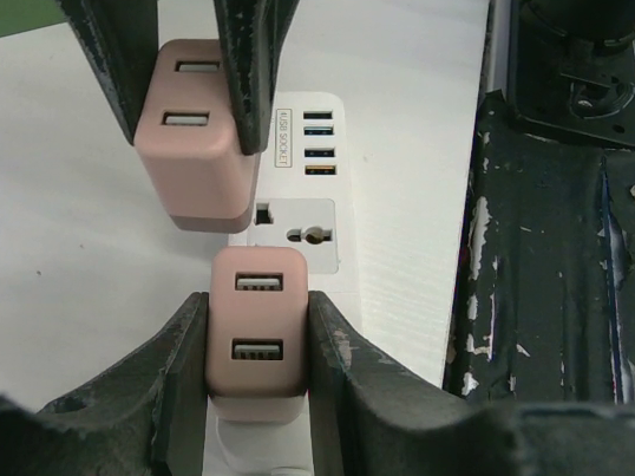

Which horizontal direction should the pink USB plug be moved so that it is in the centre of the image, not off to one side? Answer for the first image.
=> right
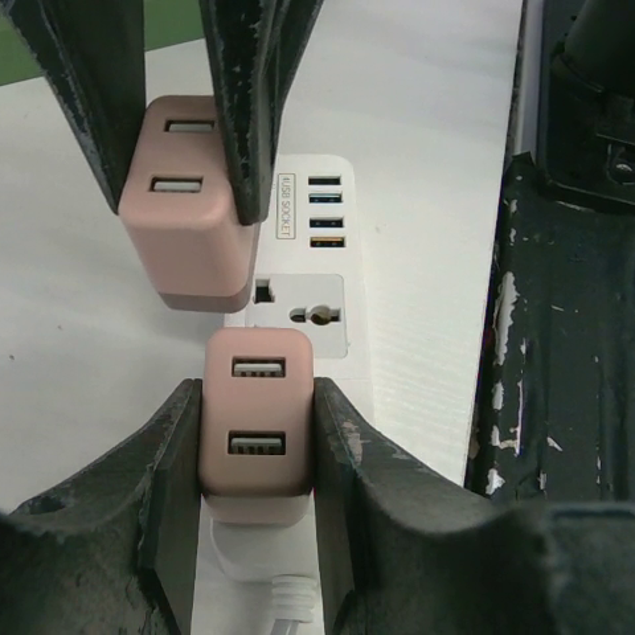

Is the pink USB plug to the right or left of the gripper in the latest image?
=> left
